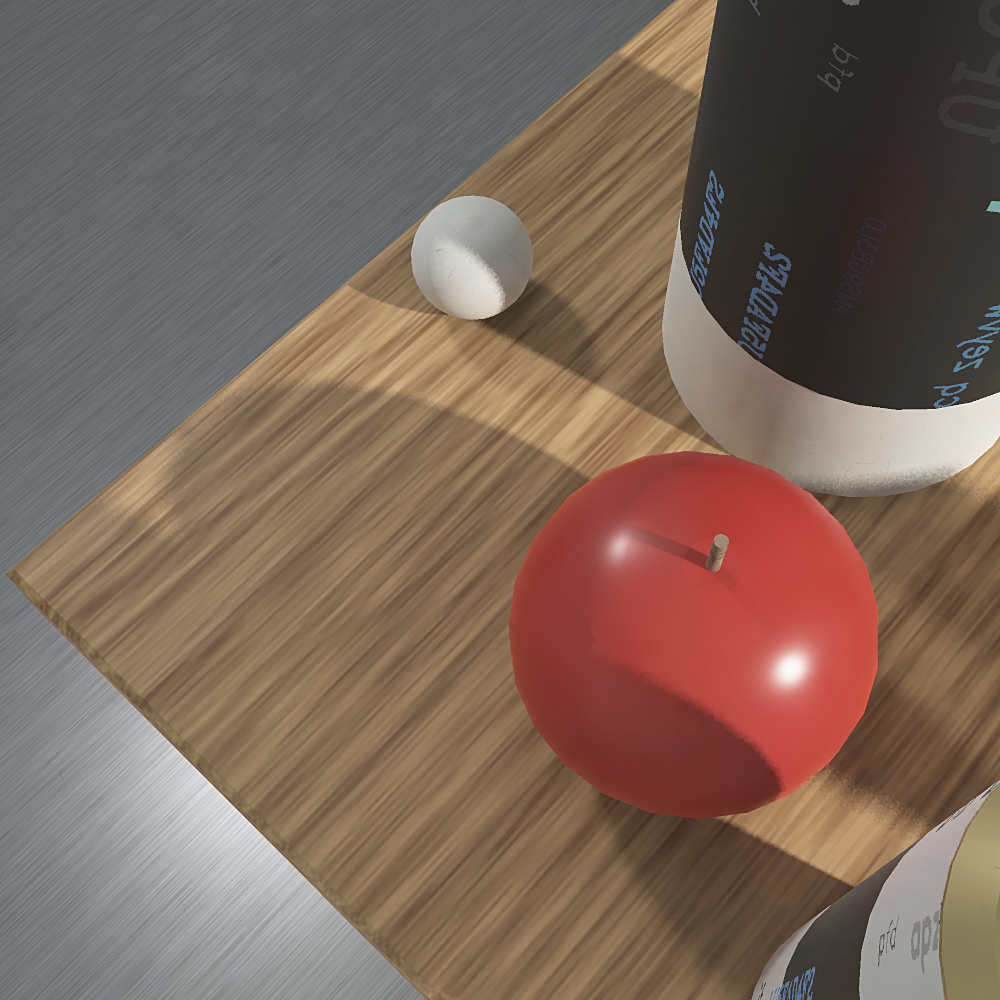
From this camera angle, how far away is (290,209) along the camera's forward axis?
1.509 meters

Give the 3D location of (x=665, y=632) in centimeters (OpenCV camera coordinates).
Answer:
(2.8, 2.2, 21.8)

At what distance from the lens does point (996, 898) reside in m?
0.130

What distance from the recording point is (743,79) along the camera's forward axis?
0.220 meters

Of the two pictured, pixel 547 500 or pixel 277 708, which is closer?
pixel 277 708

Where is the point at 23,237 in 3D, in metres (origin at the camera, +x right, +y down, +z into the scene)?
(-0.549, -0.303, 1.496)

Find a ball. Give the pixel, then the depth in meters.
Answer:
[472, 257], 0.297 meters

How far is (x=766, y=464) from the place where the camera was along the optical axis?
0.297 meters

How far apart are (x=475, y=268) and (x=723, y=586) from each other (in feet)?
0.368

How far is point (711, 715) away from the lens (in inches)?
8.56

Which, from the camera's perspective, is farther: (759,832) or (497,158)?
(497,158)

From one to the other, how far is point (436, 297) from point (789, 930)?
15.9 cm

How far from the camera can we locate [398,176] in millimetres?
1529

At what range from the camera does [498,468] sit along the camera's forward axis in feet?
0.993

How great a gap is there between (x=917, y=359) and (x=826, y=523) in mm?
38

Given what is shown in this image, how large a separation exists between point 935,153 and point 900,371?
0.196 feet

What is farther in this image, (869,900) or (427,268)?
(427,268)

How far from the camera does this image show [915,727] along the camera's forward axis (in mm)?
274
